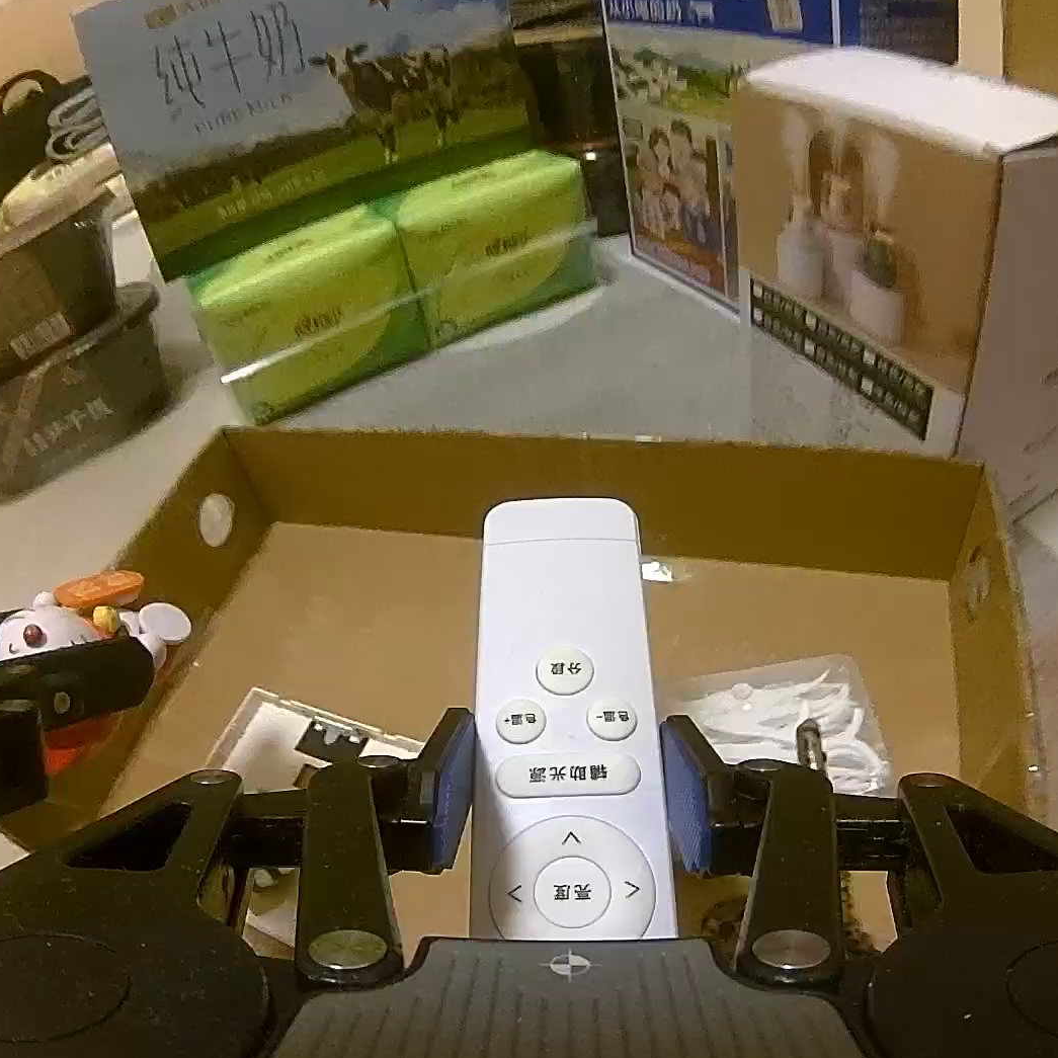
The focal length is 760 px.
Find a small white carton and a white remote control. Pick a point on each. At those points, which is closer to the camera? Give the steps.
Small white carton: pixel (313, 735), depth ≈ 27.3 cm
White remote control: pixel (566, 710), depth ≈ 13.8 cm
Comparison: 13.8 < 27.3
Answer: white remote control
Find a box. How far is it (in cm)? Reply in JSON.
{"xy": [571, 477], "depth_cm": 29.7}
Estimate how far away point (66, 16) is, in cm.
90.7
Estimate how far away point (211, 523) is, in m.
0.323
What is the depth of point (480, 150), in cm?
46.0
